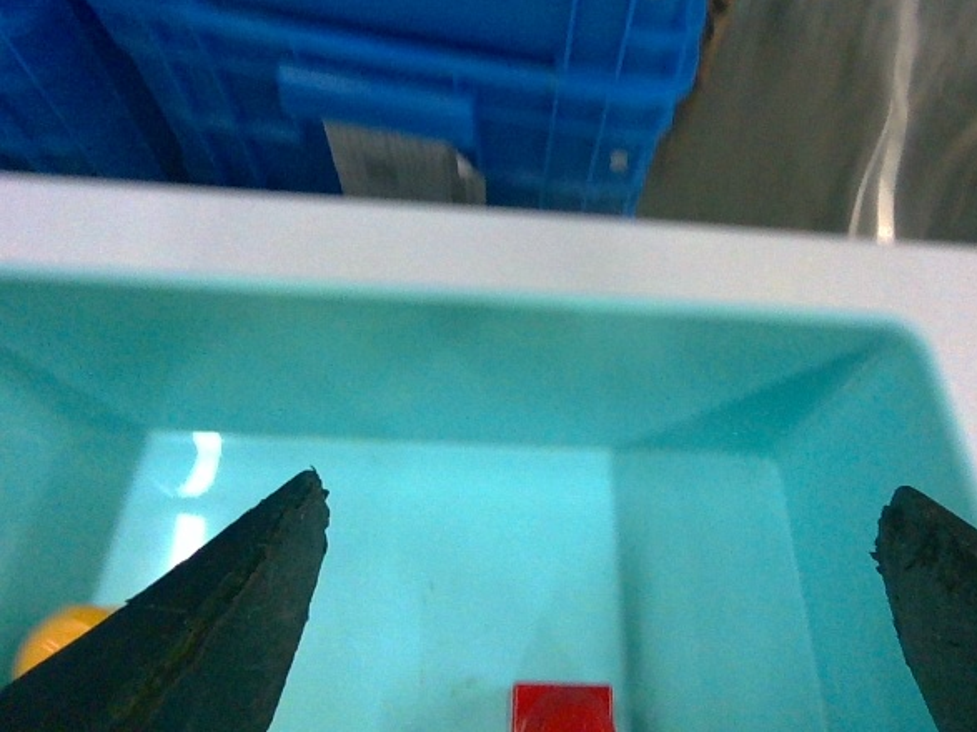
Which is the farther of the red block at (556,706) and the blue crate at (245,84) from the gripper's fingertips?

The blue crate

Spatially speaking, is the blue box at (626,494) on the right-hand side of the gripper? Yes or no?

Yes

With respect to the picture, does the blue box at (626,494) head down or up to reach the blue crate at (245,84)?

Up

